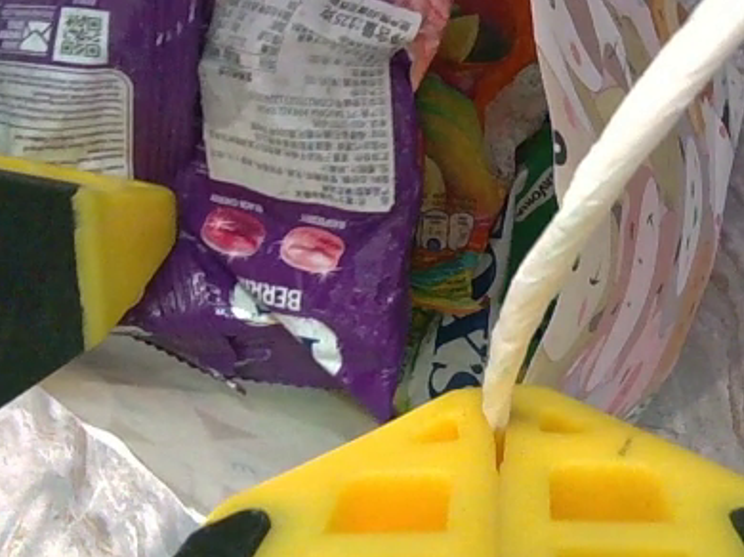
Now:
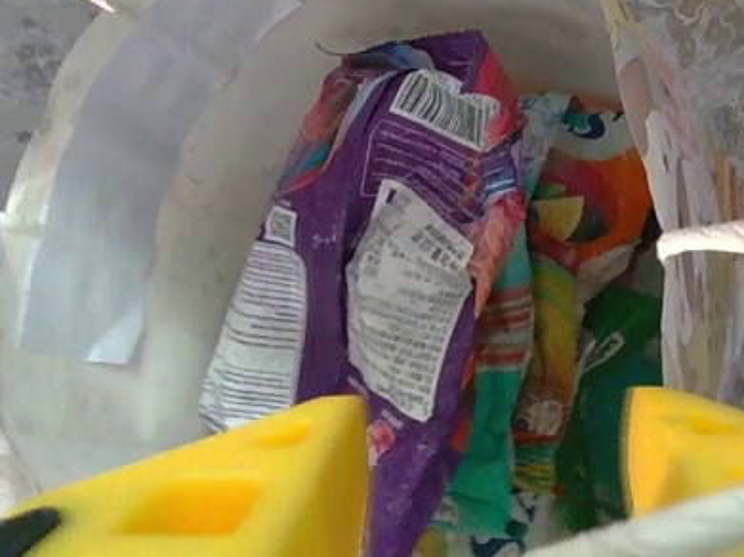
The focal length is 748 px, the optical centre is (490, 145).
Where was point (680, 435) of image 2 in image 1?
on the gripper
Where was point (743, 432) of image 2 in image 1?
on the gripper
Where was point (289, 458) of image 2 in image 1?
on the gripper
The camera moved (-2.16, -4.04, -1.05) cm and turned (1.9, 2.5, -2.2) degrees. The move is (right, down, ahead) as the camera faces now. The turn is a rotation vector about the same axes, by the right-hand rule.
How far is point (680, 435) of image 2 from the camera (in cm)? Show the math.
Match in image 1: it moves with the camera, so can't triangulate
Depth by eye: about 7.7 cm
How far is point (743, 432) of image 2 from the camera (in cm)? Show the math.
Match in image 1: it moves with the camera, so can't triangulate
Depth by eye: about 7.8 cm
